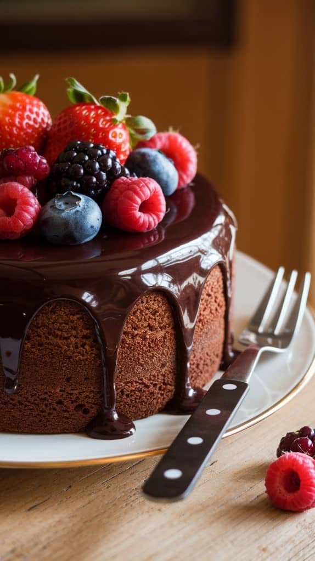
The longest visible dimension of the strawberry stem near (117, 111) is 1.4 inches.
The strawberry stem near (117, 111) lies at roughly 14.7 inches from the camera.
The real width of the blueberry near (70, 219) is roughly 0.8 inches.
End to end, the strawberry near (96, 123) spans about 1.3 inches.
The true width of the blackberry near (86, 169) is 0.9 inches.
